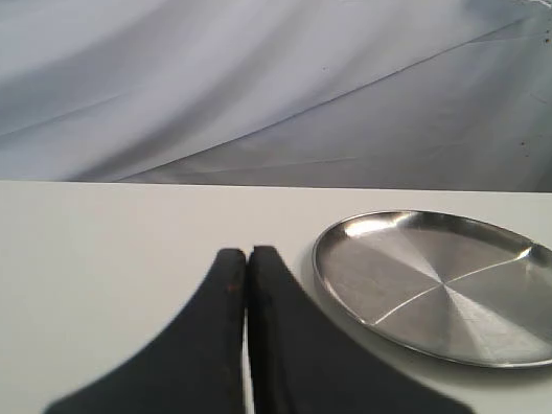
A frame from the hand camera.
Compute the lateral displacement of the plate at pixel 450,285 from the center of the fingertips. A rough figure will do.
Right: 18 cm
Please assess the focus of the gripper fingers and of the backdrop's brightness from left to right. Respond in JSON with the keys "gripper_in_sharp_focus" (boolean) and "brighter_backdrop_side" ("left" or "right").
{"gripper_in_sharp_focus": false, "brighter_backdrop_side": "left"}
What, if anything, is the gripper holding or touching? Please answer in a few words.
Nothing that can be seen.
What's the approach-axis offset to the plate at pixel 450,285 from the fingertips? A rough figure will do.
30 cm
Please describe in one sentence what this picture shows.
A round, shiny metal tray or plate rests on a plain white surface in front of a draped, pale grey fabric backdrop, with dark gripper fingers visible at the bottom of the frame.
